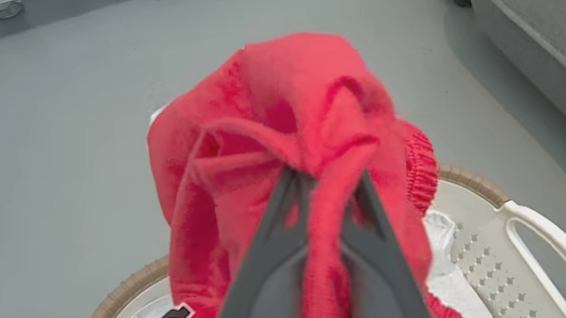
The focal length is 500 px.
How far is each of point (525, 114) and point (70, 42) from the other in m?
0.539

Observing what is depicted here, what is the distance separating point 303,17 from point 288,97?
1.817 ft

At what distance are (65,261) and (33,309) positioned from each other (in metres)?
0.045

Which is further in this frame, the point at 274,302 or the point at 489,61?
the point at 489,61

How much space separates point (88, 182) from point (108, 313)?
242mm

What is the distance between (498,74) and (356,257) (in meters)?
0.577

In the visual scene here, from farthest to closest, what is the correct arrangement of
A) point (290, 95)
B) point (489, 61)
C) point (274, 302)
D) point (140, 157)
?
point (489, 61)
point (140, 157)
point (290, 95)
point (274, 302)

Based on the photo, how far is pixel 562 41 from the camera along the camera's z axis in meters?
0.429

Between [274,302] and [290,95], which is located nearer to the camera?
[274,302]

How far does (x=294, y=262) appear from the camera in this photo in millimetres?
73

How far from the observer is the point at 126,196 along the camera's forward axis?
0.491 meters

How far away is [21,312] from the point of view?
17.00 inches

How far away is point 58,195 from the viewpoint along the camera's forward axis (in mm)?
490

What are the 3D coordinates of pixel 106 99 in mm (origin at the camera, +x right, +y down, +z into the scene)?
(-192, -66, 553)

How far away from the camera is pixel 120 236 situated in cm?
46.9

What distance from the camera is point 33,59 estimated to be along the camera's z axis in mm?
585

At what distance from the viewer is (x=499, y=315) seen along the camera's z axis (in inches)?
13.95

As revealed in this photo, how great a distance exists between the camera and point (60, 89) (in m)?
0.560

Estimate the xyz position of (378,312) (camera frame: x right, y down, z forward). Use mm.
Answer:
(13, 21, 67)

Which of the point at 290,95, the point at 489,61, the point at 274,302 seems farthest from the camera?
the point at 489,61

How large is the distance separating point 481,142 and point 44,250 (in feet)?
1.464

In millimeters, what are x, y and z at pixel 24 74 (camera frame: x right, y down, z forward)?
(-291, -97, 571)

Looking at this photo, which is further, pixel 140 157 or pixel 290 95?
pixel 140 157
